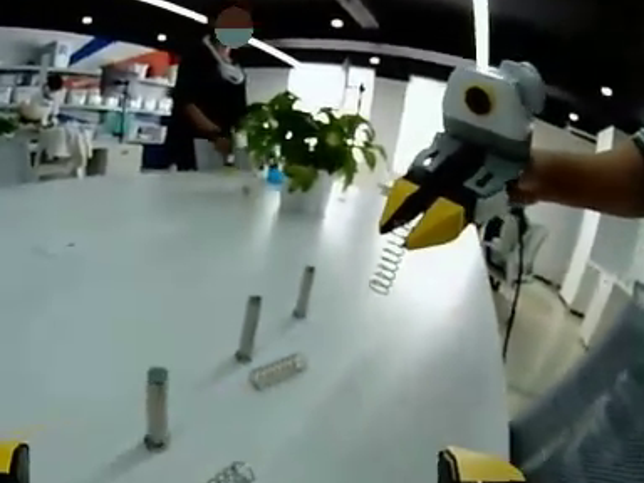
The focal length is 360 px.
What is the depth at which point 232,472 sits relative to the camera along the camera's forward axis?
169 millimetres

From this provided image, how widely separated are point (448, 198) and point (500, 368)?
0.26 metres

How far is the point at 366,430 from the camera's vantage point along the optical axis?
23.5 cm

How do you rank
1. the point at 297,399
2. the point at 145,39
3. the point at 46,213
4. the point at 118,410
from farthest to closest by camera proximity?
the point at 145,39 > the point at 46,213 > the point at 297,399 > the point at 118,410

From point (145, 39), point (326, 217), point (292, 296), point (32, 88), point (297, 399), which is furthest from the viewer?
point (145, 39)

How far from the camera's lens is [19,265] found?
0.33m

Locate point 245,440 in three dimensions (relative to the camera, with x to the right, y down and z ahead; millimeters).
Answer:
(-45, 127, 199)

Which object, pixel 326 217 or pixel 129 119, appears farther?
pixel 129 119

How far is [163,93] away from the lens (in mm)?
4583

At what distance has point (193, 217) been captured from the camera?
70.1cm

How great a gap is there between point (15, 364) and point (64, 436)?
90mm

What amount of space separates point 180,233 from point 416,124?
5017 mm

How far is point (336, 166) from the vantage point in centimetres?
92.9

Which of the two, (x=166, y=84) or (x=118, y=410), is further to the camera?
(x=166, y=84)

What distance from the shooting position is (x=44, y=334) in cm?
23.0

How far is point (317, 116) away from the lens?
36.42 inches

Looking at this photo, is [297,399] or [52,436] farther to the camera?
[297,399]

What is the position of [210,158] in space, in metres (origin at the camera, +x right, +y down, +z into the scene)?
(-0.476, -0.376, 1.489)

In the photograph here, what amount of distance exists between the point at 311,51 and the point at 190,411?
6351 millimetres

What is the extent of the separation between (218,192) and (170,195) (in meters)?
0.18

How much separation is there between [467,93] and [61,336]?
1.290 feet

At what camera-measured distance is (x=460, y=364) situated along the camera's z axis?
0.36 meters

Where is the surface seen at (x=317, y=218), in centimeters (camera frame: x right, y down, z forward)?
(-1.0, -5.9, 93.0)
